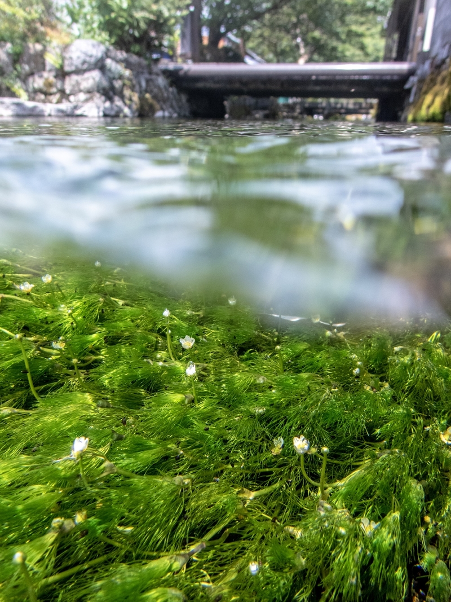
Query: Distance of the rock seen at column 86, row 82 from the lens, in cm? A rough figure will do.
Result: 464 centimeters.
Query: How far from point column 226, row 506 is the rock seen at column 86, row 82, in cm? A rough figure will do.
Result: 491 centimeters.
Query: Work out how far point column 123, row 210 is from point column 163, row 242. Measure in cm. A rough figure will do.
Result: 14 centimeters.
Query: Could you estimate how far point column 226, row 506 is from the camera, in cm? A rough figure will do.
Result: 106 centimeters.
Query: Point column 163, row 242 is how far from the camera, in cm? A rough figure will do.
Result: 111 centimeters.
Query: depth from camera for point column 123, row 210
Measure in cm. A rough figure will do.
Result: 113 centimeters.
